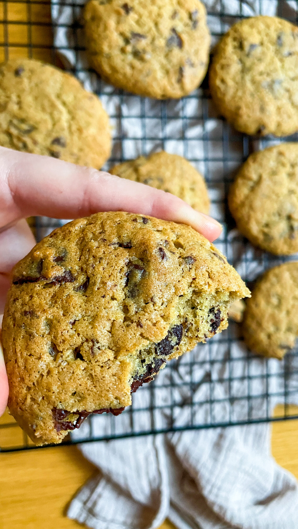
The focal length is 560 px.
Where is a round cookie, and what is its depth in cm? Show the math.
Location: (106, 316)
Edges: (8, 402), (203, 237)
Span in the image = sqrt((203 - 8)**2 + (402 - 237)**2) = 255 px
True span ~ 8.2 cm
Distance = focal length * true span / span in the image = 560 * 8.2 / 255 = 18.0 cm
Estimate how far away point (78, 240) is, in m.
0.189
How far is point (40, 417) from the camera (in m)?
0.177
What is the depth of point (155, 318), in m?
0.175
